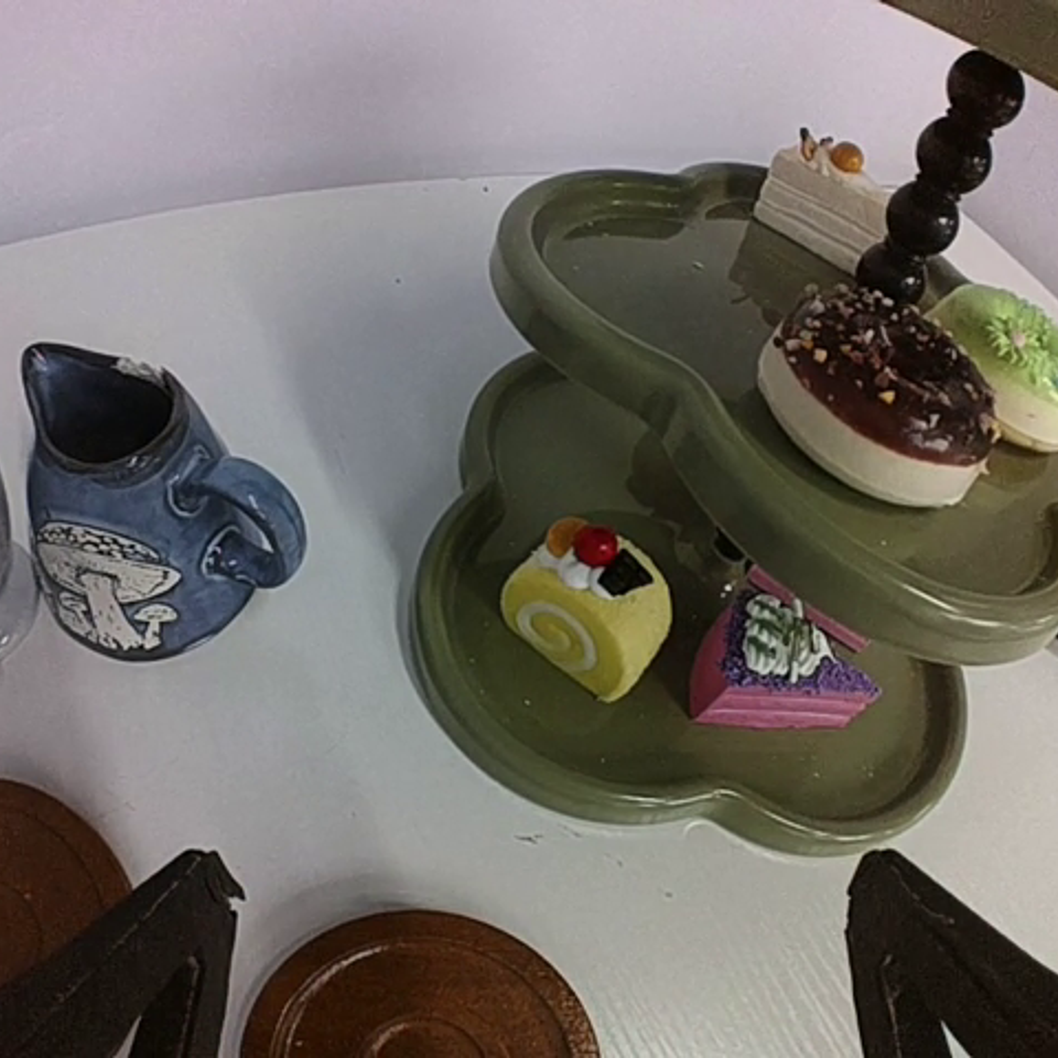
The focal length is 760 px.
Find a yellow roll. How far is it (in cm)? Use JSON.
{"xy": [585, 607], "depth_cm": 25.2}
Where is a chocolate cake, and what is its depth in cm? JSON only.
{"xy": [876, 397], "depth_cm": 16.6}
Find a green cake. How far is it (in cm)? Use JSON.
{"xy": [1019, 364], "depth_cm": 20.0}
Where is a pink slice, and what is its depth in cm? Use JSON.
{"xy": [776, 662], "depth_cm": 26.9}
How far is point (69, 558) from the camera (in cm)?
21.6
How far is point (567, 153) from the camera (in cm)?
56.3
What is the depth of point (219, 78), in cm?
39.2
